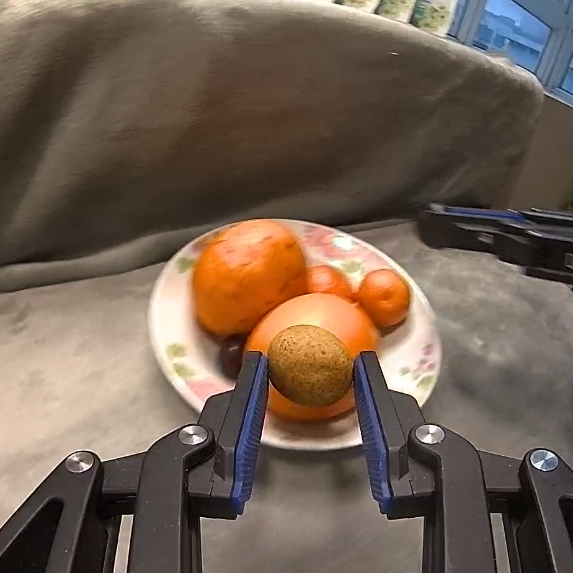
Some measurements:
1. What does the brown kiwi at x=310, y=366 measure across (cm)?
Edge to edge, the brown kiwi at x=310, y=366 spans 2.7 centimetres.
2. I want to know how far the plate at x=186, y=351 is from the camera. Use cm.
The camera's distance to the plate at x=186, y=351 comes out to 19.8 centimetres.
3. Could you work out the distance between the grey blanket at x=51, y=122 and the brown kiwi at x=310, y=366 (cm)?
Measured in 3D, the distance from the grey blanket at x=51, y=122 to the brown kiwi at x=310, y=366 is 20.3 centimetres.
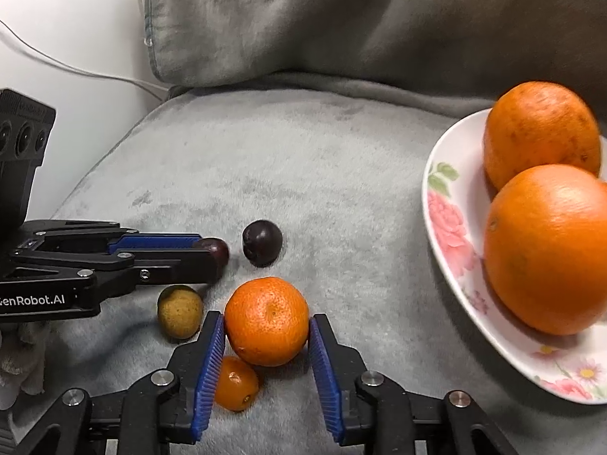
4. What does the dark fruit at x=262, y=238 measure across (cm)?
Edge to edge, the dark fruit at x=262, y=238 spans 2.2 centimetres.
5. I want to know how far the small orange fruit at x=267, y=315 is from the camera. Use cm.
The camera's distance to the small orange fruit at x=267, y=315 comes out to 11.3 centimetres.
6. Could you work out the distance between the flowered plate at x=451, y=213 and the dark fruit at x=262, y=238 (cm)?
Measured in 3D, the distance from the flowered plate at x=451, y=213 to the dark fruit at x=262, y=238 is 9.9 centimetres.
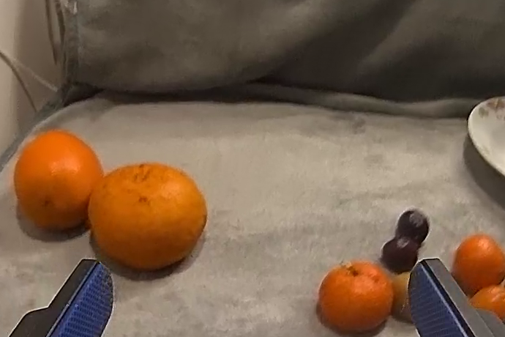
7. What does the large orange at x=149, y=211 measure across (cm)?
Edge to edge, the large orange at x=149, y=211 spans 7.2 centimetres.
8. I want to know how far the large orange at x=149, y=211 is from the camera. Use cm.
The camera's distance to the large orange at x=149, y=211 comes out to 24.6 centimetres.
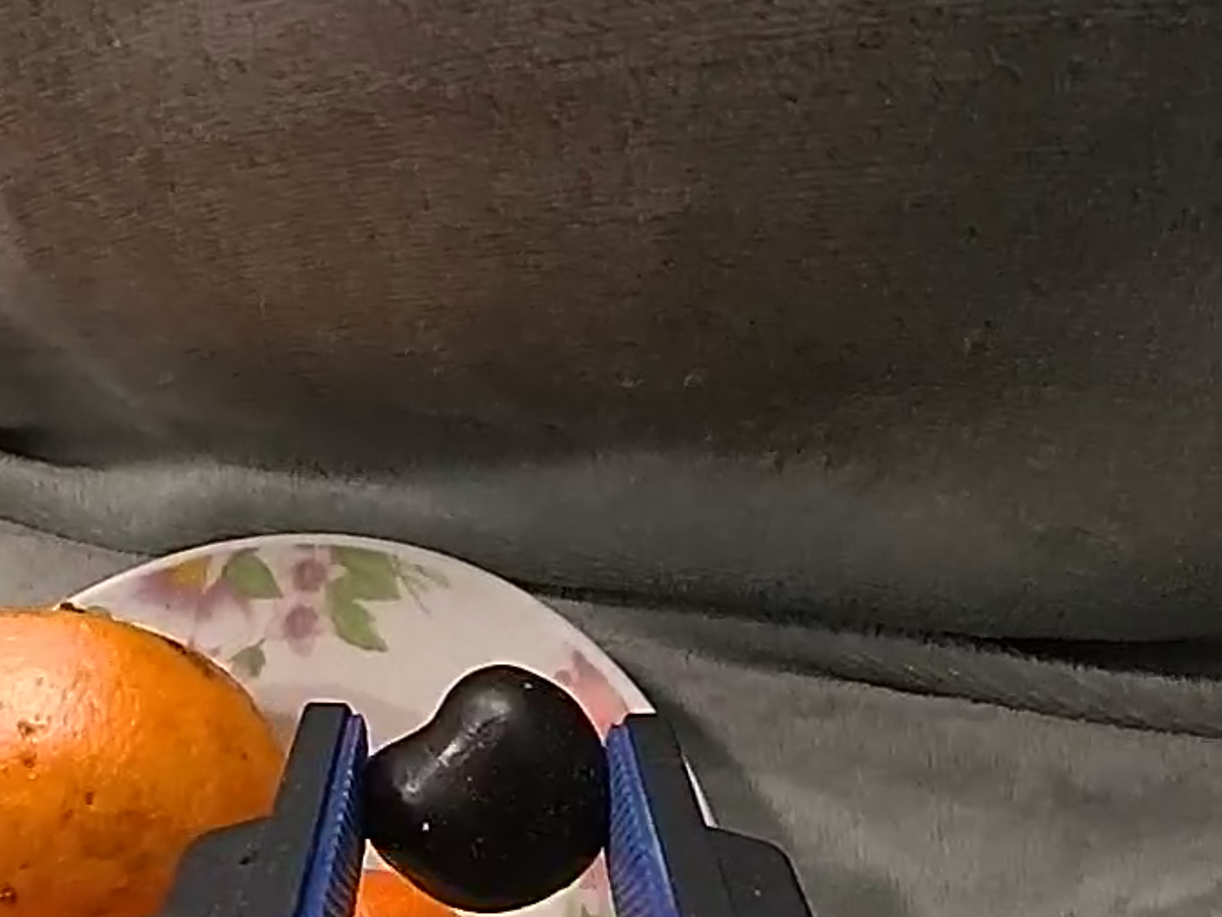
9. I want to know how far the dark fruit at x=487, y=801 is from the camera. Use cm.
The camera's distance to the dark fruit at x=487, y=801 comes out to 11.3 centimetres.
